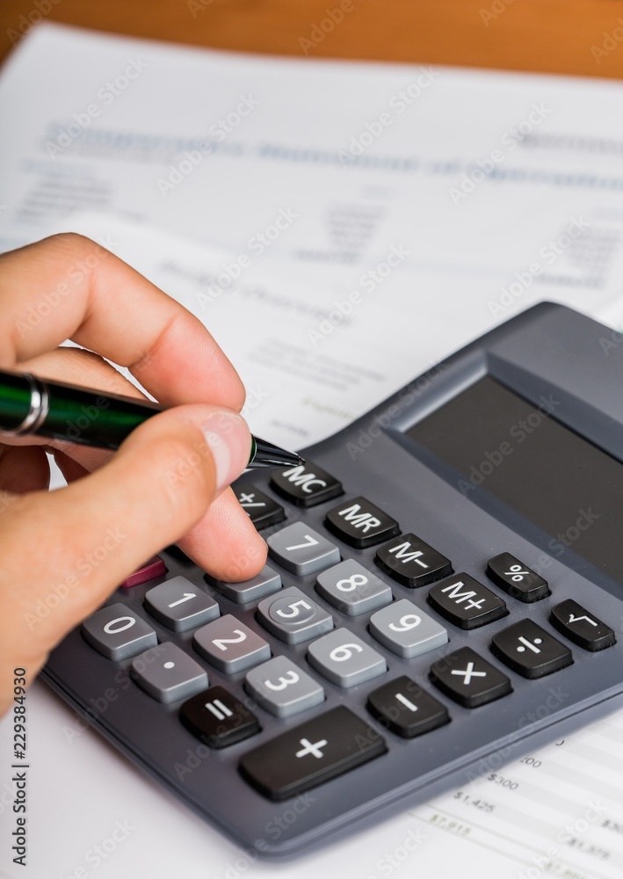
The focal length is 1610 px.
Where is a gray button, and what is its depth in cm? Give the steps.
Location: (283, 687)
Endpoints: (246, 676), (323, 700)
Size in the image = sqrt((323 - 246)^2 + (700 - 676)^2) = 81 px
True size ≈ 1.5 cm
Depth = focal length * true size / size in the image = 1610 * 1.5 / 81 = 29.8 cm
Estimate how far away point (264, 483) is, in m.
0.358
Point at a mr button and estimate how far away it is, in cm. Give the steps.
Location: (360, 523)
Endpoints: (327, 516), (398, 531)
Size in the image = sqrt((398 - 327)^2 + (531 - 516)^2) = 73 px
True size ≈ 1.5 cm
Depth = focal length * true size / size in the image = 1610 * 1.5 / 73 = 33.1 cm
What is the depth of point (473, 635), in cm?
31.1
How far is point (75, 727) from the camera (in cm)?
30.7
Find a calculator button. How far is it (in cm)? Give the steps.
Location: (312, 754)
Endpoints: (247, 777), (375, 731)
Size in the image = sqrt((375 - 247)^2 + (777 - 731)^2) = 136 px
True size ≈ 2.4 cm
Depth = focal length * true size / size in the image = 1610 * 2.4 / 136 = 28.4 cm
